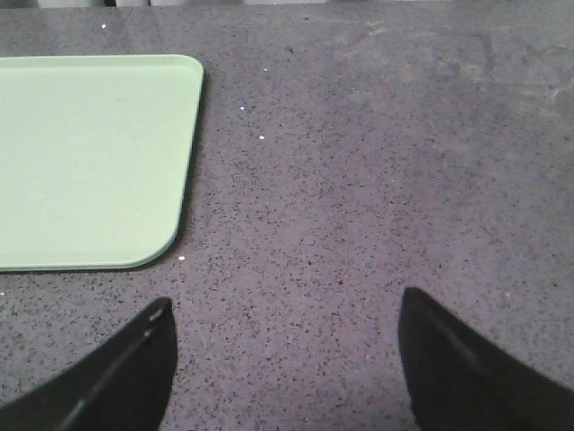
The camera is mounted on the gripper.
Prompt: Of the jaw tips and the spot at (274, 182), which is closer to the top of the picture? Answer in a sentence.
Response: The spot at (274, 182) is nearer the top of the picture than the jaw tips.

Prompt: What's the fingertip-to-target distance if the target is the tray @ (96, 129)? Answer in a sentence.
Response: Distance from the claw tips to the tray is estimated at 36.5 centimetres.

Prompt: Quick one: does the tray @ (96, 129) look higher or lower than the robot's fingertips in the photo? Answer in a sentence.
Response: In the photo, the tray @ (96, 129) appears higher than the robot's fingertips.

